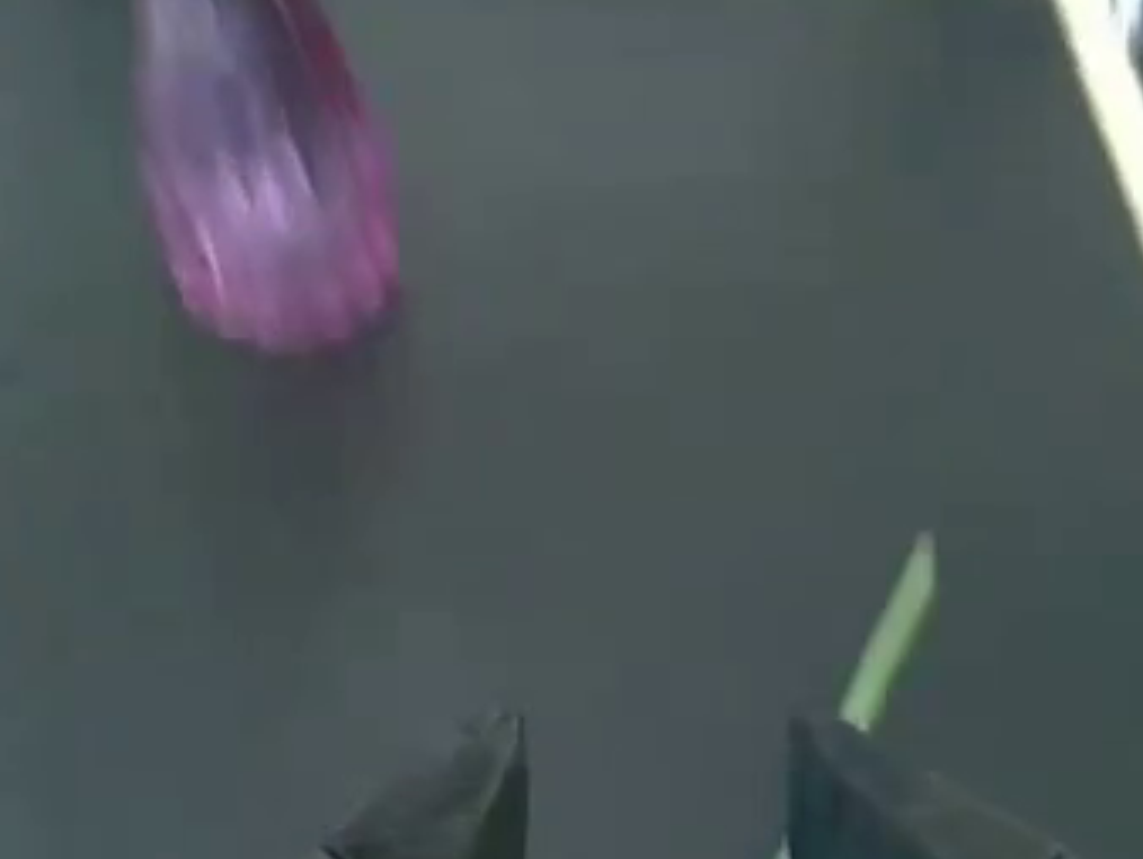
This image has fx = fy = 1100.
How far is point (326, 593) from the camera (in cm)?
28.6
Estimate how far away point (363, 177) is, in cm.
29.9
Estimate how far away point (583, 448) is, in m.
0.306
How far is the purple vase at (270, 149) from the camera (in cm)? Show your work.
Actual size ≈ 6.2 cm
Endpoints: (142, 166), (377, 135)
Size in the image = √((377 − 142)² + (166 − 135)²) = 237 px
Distance = focal length × actual size ÷ size in the image = 1100 × 6.2 ÷ 237 = 28.8 cm
